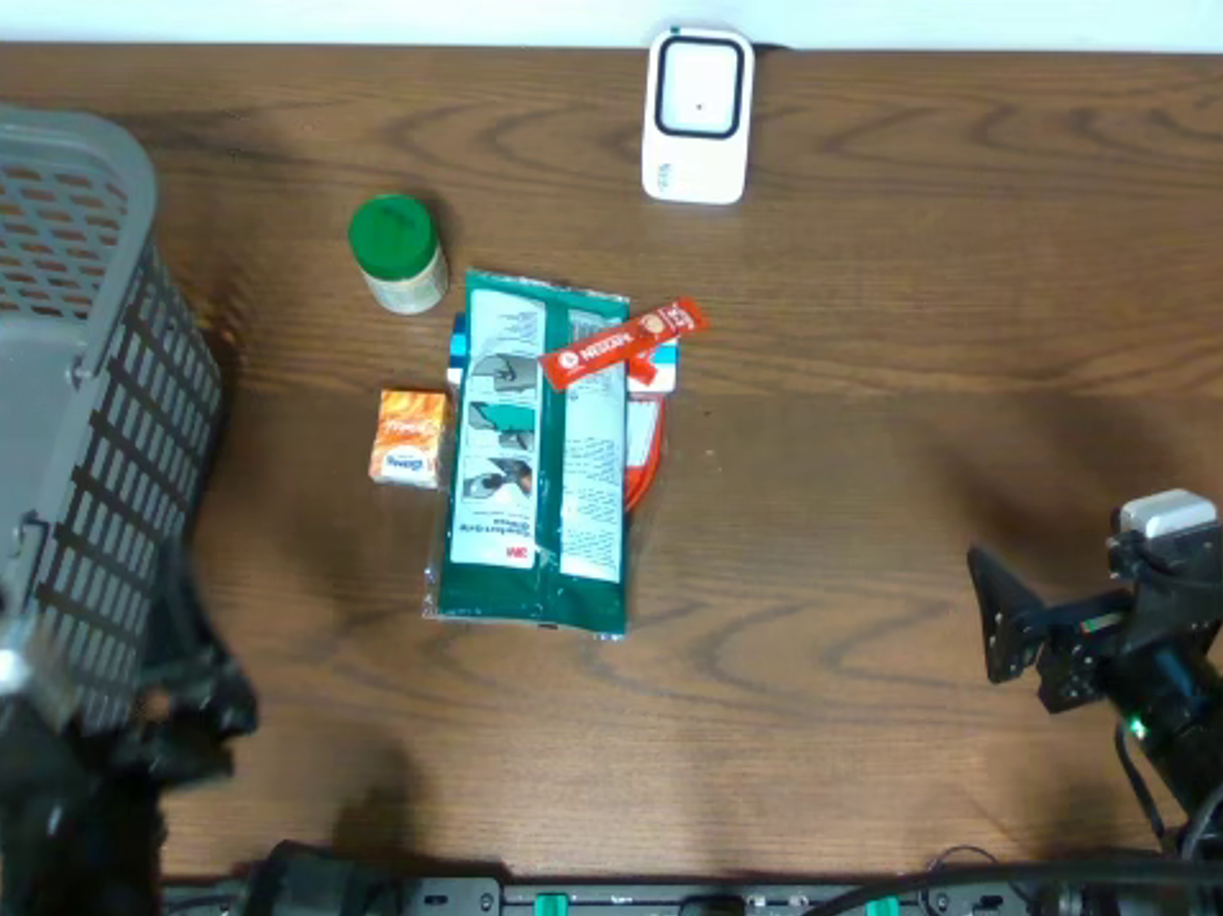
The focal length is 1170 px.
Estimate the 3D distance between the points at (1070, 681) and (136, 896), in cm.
47.4
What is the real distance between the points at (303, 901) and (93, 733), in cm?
27.7
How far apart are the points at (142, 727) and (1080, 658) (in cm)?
46.5
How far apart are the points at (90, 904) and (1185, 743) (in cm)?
50.3
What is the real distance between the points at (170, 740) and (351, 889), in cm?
28.5
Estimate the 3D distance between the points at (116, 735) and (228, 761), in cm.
5.6
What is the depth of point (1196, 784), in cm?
58.4
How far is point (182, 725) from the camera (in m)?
0.450
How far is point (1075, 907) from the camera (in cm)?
70.2
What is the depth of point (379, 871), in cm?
70.7
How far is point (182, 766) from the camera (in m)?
0.476
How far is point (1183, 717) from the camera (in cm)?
59.8
